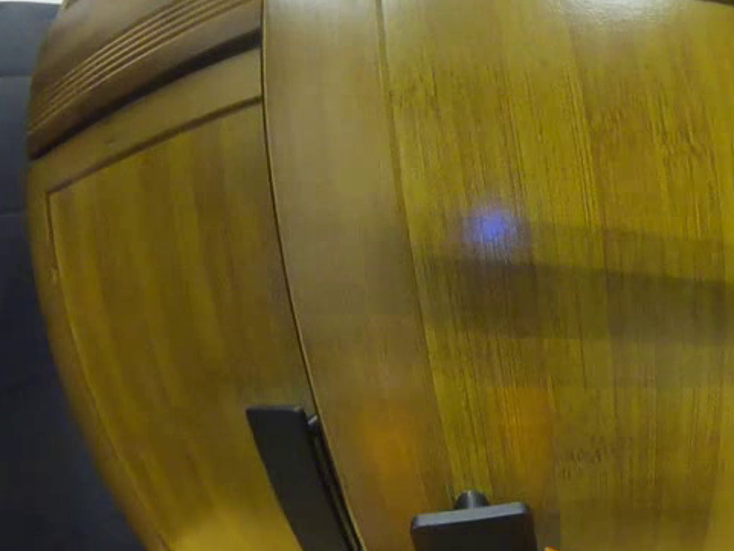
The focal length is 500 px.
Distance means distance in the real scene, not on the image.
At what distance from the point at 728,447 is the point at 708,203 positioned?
0.337ft

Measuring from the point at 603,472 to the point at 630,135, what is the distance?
0.444 feet

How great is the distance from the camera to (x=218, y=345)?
0.697 feet

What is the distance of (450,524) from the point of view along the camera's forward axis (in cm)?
11.3

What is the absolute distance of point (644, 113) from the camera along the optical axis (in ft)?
0.424

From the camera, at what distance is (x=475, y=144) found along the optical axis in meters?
0.148

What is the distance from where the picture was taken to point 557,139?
5.53 inches

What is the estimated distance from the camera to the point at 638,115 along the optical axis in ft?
0.427

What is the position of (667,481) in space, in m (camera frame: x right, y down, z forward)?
(0.109, 0.086, 0.140)

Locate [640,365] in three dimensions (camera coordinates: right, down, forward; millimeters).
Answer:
(90, 33, 140)

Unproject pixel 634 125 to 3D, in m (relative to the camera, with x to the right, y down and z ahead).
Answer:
(0.080, -0.057, 0.131)

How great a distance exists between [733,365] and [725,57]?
0.404 feet

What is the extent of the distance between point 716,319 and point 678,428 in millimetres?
47

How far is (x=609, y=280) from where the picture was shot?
5.54 inches

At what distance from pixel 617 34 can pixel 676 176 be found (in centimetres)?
5.8

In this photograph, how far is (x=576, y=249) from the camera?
14.3cm

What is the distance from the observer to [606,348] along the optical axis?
0.143 meters
